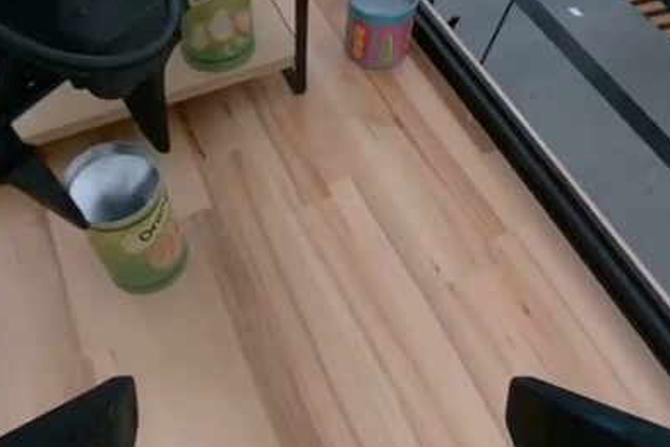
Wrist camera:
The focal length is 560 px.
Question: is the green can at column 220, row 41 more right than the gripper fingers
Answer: no

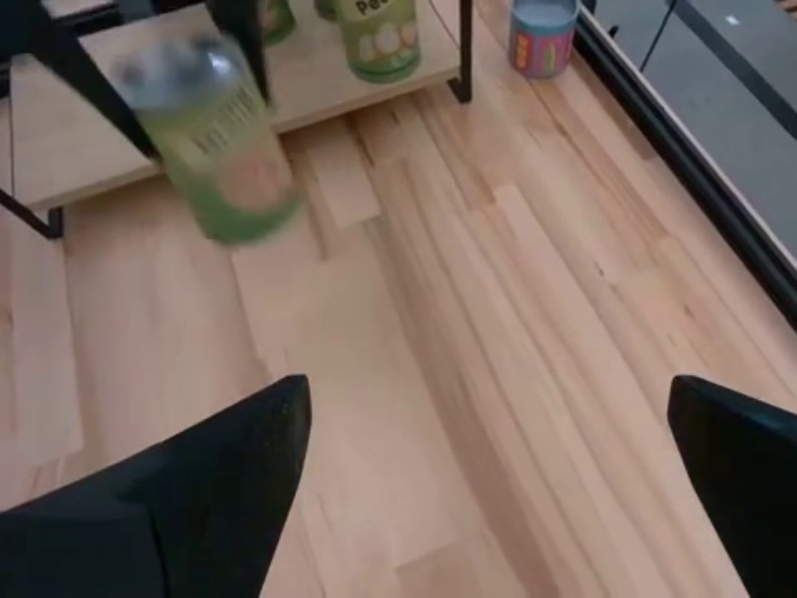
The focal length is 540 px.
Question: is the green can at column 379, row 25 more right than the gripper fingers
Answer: no

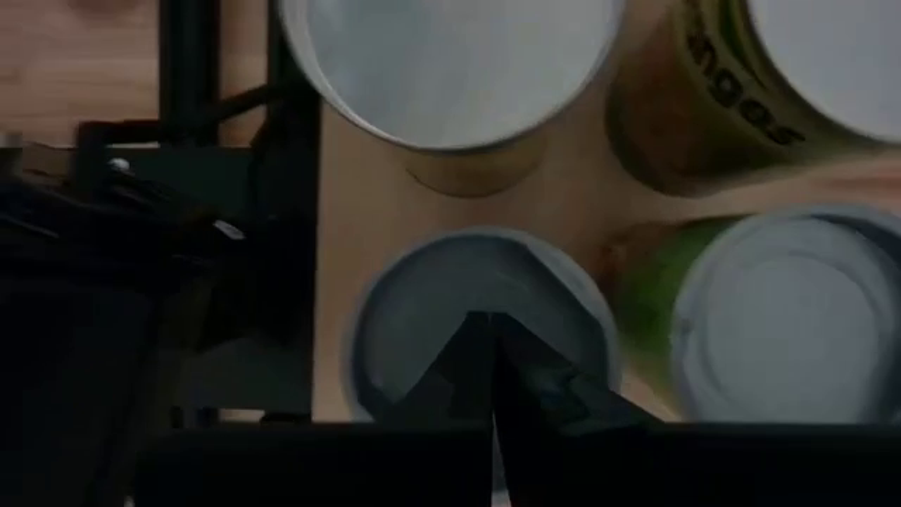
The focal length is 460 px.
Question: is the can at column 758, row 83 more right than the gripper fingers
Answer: yes

